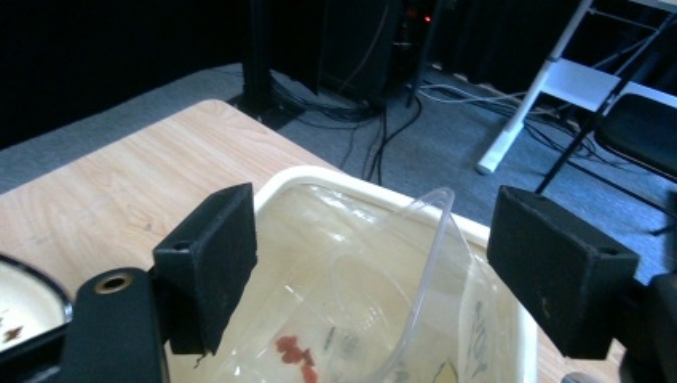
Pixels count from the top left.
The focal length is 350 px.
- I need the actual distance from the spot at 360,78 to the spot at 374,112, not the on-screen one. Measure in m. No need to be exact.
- around 0.2m
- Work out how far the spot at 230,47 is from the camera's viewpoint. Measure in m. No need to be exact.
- around 1.4m
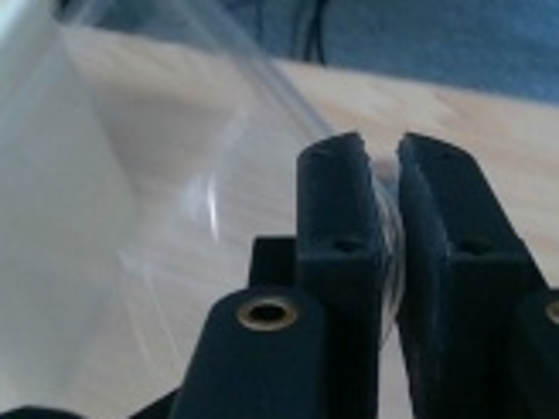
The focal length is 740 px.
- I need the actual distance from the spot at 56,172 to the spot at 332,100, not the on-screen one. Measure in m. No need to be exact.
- around 0.2m
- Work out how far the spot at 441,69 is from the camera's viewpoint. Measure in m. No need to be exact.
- around 1.4m
